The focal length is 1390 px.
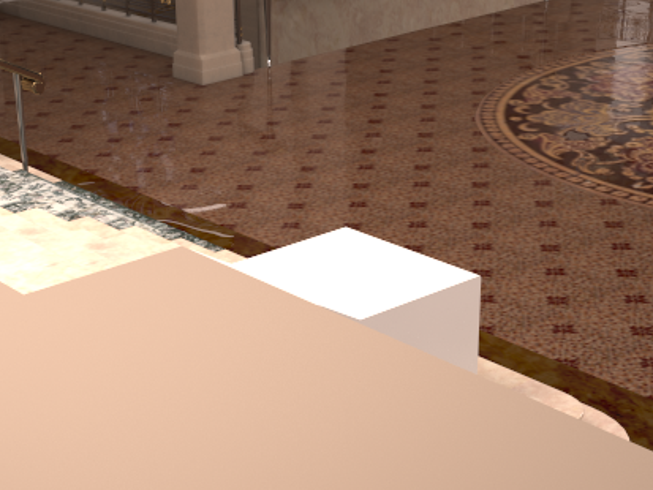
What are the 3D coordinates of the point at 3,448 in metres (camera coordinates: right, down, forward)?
(-0.99, 0.62, 4.18)

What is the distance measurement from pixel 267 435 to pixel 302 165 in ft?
19.2

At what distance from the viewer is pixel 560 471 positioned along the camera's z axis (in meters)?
4.04

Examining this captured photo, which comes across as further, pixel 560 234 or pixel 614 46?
pixel 614 46

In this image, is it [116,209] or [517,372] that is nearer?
[517,372]

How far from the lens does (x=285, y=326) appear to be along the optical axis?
16.5ft

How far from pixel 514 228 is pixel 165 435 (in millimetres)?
4792

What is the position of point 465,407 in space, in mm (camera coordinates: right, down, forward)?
(432, 510, 4423)

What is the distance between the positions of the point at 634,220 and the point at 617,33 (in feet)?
16.6

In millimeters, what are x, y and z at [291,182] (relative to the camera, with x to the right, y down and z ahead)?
(-244, -423, 9636)

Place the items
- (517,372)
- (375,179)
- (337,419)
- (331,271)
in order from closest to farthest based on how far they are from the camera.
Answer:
(337,419) < (331,271) < (517,372) < (375,179)

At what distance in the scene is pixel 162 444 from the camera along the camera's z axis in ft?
13.8

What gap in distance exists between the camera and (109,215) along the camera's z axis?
304 inches

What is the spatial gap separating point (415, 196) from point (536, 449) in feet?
17.1

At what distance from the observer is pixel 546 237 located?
8.54m

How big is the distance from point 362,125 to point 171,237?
134 inches

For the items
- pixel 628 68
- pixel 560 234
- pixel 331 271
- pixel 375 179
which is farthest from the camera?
pixel 628 68

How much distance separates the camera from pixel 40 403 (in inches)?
175

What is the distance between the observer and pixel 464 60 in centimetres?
1271

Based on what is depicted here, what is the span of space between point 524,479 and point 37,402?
158 cm

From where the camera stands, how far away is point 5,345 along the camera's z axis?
4890mm

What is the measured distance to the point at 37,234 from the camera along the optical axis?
637cm

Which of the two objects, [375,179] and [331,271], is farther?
[375,179]
